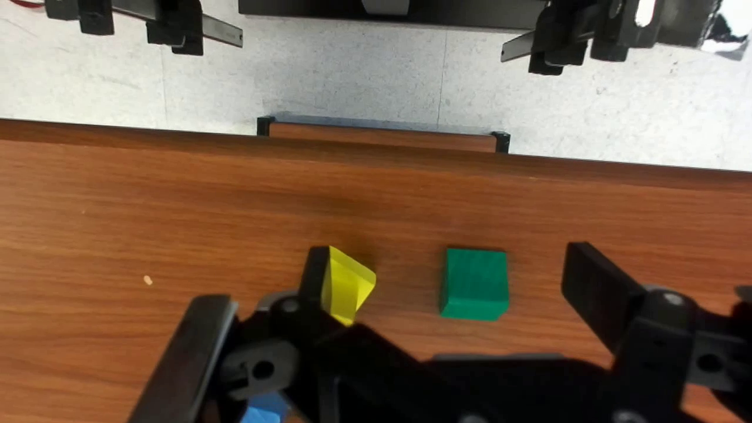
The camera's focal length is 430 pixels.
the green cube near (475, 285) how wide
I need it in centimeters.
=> Approx. 3.0 centimeters
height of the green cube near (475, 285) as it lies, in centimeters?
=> Approx. 2.2 centimeters
